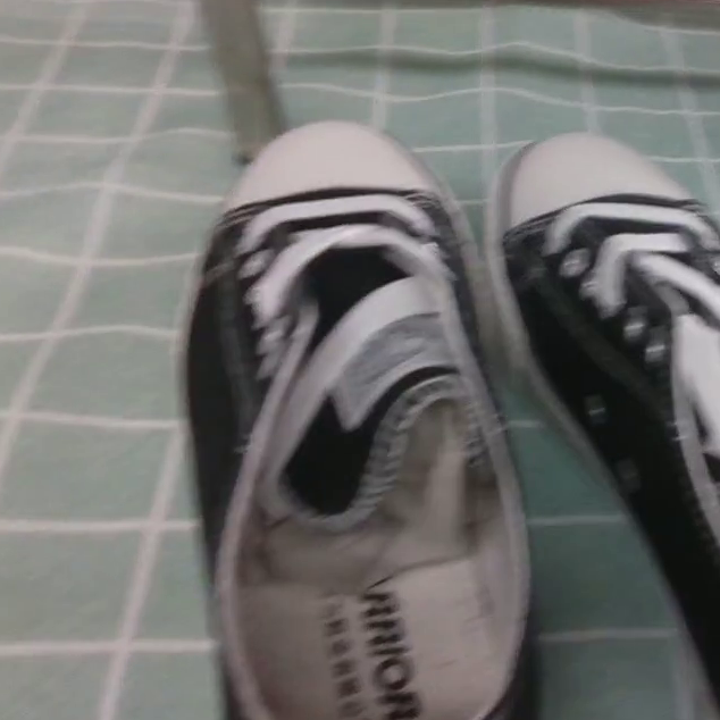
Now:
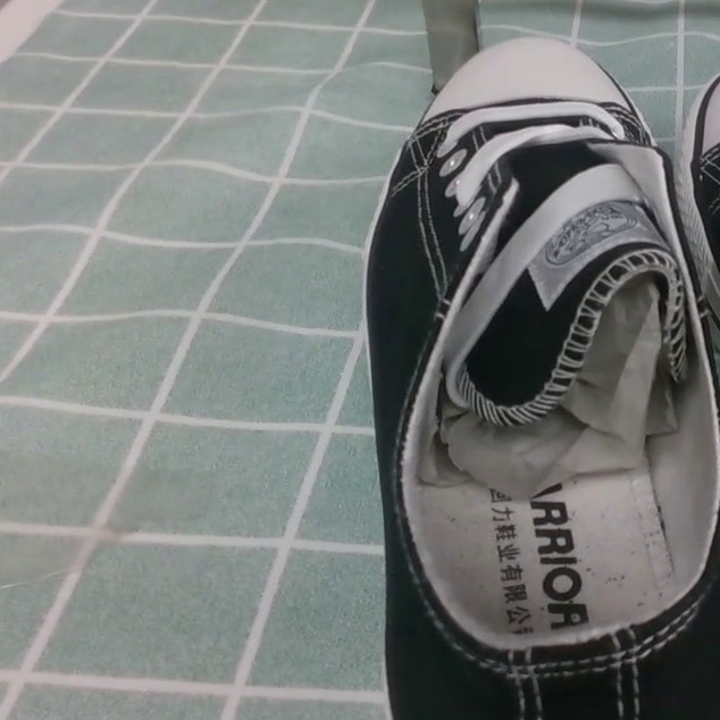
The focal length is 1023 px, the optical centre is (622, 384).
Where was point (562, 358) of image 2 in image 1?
[368, 477]
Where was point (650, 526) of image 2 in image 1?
[474, 610]
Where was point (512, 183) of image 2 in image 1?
[322, 296]
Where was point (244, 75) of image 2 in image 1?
[40, 146]
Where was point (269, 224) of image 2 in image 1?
[79, 311]
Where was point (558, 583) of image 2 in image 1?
[388, 674]
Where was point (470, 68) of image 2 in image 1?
[269, 156]
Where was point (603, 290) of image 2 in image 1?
[399, 417]
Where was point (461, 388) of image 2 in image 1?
[276, 503]
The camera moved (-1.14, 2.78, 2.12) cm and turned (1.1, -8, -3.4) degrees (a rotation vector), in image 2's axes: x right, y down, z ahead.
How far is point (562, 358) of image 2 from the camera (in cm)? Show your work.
Match in image 1: (368, 477)
Lens distortion: small
With the camera's turn undone = (368, 477) rotated by (-1.1, 8, 3.4) degrees = (510, 484)
Parallax in y = 484 - 358 = 126 px
Pixels from centre = 484 - 384 = 100 px
Depth = (focal length × move down - pixels from centre × move ahead) / parallax = (1023 × 2.78 - 100 × 2.12) / 126 = (2843.94 - 212) / 126 = 2631.94 / 126 = 20.9 cm
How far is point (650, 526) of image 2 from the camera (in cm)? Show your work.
Match in image 1: (474, 610)
Lens distortion: small
With the camera's turn undone = (474, 610) rotated by (-1.1, 8, 3.4) degrees = (604, 623)
Parallax in y = 623 - 526 = 97 px
Pixels from centre = 623 - 384 = 239 px
Depth = (focal length × move down - pixels from centre × move ahead) / parallax = (1023 × 2.78 - 239 × 2.12) / 97 = (2843.94 - 506.68) / 97 = 2337.26 / 97 = 24.1 cm
